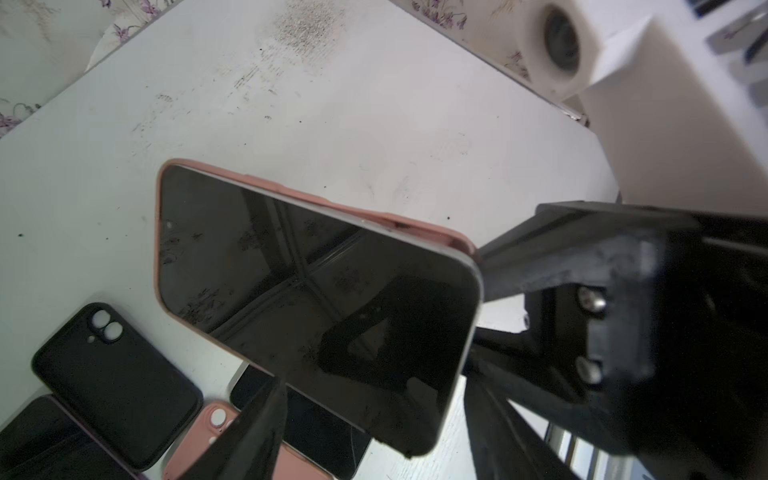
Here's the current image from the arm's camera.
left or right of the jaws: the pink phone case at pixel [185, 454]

Compared with the jaws, the pink phone case at pixel [185, 454] is off to the left.

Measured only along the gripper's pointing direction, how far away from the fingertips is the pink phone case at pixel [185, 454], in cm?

The pink phone case at pixel [185, 454] lies ahead of the gripper tips, along the gripper axis, by 8.2 centimeters.

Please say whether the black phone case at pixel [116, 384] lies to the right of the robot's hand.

Nope

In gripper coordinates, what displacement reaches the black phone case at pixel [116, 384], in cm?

In the end effector's own frame, reaching the black phone case at pixel [116, 384] takes a move of 25.2 centimeters left, 14.9 centimeters down and 11.5 centimeters forward.

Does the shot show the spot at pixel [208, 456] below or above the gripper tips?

The spot at pixel [208, 456] appears below the gripper tips in the shot.

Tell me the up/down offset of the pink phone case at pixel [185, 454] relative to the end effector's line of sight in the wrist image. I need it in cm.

To bring the jaws onto the pink phone case at pixel [185, 454] vertically in the wrist view, the gripper should travel 19.8 centimeters down.

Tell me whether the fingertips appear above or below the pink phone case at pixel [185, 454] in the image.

In the image, the fingertips are above the pink phone case at pixel [185, 454].

